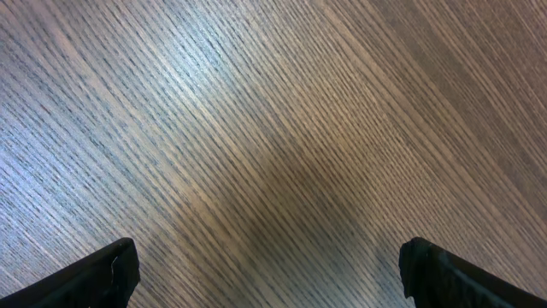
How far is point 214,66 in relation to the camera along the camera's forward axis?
0.12 metres

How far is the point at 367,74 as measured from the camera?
124 millimetres

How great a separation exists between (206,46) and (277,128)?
4.5 cm

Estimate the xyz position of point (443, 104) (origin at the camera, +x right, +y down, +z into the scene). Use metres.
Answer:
(0.078, -0.023, 0.128)

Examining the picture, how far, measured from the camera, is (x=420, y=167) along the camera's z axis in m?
0.13

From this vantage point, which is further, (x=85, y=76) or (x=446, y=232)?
(x=446, y=232)

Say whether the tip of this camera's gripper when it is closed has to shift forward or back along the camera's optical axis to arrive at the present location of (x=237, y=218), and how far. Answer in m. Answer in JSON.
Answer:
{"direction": "forward", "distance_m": 0.026}

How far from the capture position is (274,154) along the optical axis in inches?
4.77

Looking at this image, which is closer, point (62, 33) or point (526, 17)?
point (62, 33)

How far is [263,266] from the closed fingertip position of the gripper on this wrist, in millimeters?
33

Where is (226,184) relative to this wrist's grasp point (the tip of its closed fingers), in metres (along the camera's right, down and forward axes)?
(-0.020, -0.021, 0.024)

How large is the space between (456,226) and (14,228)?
0.20m

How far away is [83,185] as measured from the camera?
113mm

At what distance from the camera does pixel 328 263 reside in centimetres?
12.7

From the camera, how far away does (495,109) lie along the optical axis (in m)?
0.13

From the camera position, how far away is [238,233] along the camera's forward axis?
0.12m

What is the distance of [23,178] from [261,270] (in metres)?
0.10

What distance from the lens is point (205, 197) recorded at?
0.12 m

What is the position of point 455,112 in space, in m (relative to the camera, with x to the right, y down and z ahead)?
(0.085, -0.020, 0.129)

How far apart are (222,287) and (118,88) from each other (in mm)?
95

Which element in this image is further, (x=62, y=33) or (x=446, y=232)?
(x=446, y=232)

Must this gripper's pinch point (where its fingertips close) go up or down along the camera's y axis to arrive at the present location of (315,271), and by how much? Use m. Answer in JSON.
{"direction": "down", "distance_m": 0.020}

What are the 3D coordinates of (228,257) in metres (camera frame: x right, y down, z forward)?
(-0.020, 0.045, 0.122)

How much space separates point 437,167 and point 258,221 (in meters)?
0.09

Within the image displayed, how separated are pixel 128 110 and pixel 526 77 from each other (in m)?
0.18
